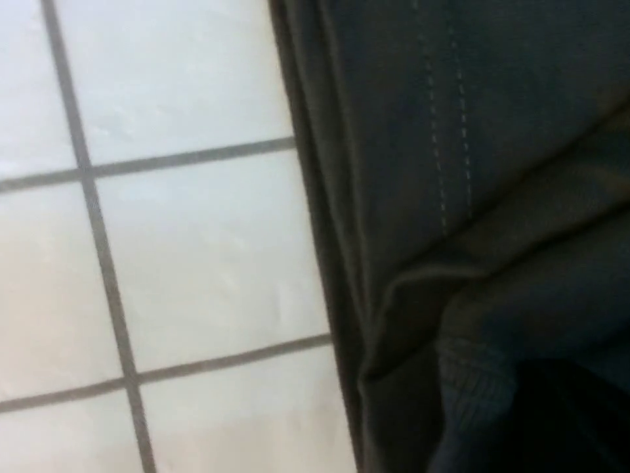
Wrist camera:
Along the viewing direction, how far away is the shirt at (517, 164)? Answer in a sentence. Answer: From where the picture was taken, the shirt at (517, 164) is about 10.7 cm away.
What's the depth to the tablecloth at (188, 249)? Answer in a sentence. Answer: In this image, the depth of the tablecloth at (188, 249) is roughly 10.5 cm.
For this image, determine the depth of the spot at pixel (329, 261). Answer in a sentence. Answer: From where the picture was taken, the spot at pixel (329, 261) is about 10.8 cm away.
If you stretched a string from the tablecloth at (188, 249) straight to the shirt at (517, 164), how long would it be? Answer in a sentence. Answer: The tablecloth at (188, 249) and the shirt at (517, 164) sit about 6.1 cm from each other.
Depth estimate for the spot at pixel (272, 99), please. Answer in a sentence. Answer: The range from the camera to the spot at pixel (272, 99) is 10.3 cm.
